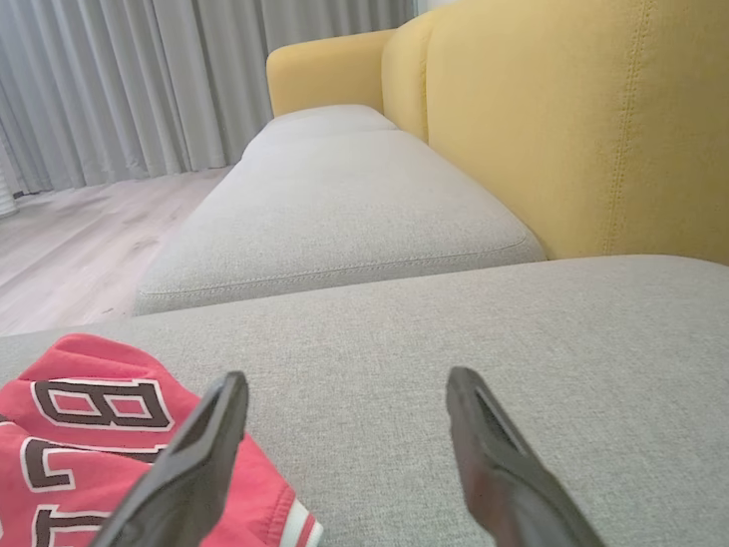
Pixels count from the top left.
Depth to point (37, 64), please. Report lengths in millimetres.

3347 mm.

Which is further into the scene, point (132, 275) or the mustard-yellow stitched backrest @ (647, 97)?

Point (132, 275).

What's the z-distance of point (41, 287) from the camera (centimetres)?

170.2 cm.

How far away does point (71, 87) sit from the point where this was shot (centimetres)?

343.1 cm.

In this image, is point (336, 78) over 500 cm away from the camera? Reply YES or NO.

NO.

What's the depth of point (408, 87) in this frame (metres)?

1.815 m.

